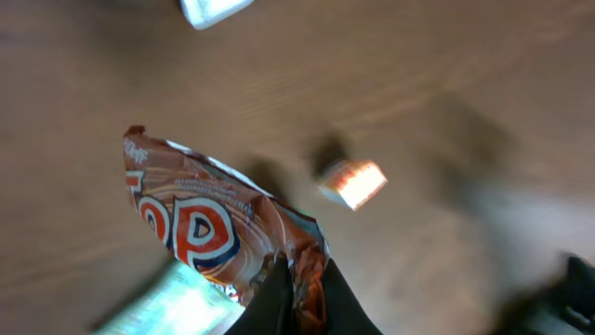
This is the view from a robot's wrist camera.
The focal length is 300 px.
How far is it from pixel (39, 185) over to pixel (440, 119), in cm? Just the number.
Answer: 50.1
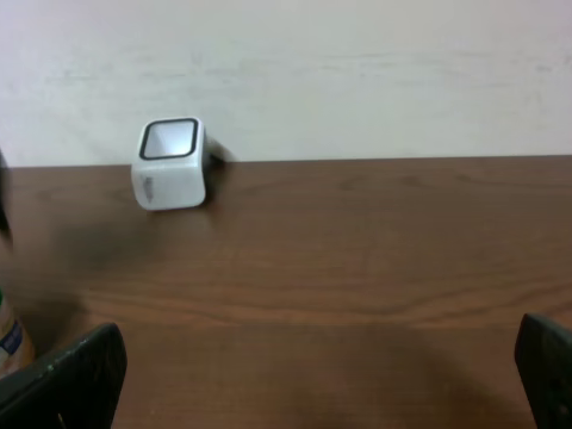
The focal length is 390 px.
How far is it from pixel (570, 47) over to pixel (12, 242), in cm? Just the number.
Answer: 75.6
